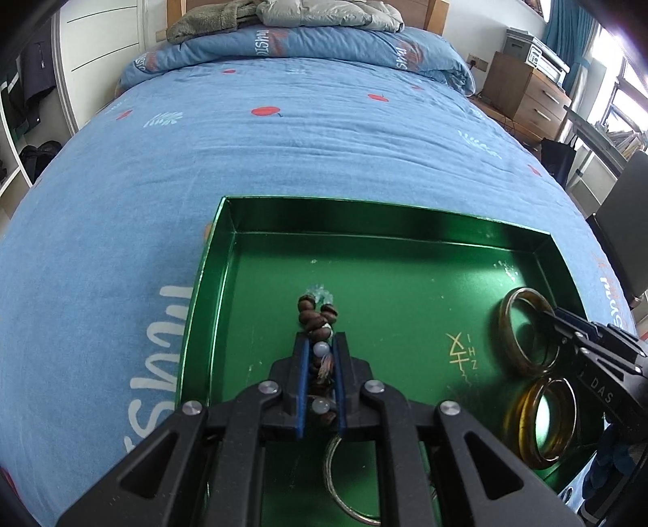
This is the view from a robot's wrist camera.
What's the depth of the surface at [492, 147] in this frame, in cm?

37.2 cm, roughly.

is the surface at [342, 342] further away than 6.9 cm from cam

yep

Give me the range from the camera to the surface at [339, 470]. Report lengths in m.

Close to 0.094 m.

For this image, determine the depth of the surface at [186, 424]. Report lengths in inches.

2.1 in or so.

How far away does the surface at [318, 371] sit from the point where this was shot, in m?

Looks like 0.101 m.

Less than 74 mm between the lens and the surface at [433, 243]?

nope

